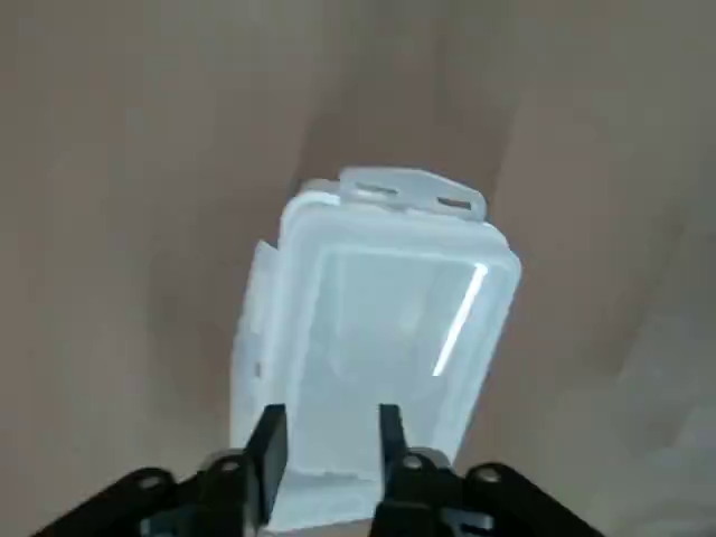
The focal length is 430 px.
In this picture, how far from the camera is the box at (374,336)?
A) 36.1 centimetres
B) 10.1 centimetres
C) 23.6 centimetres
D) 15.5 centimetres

A

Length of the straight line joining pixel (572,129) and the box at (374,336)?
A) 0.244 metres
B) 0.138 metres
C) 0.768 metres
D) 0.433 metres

A

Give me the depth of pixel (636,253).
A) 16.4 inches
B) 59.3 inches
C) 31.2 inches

A

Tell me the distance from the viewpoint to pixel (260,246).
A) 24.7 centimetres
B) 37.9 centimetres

B

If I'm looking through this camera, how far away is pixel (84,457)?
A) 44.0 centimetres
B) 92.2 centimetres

A

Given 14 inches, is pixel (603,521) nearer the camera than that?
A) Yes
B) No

B

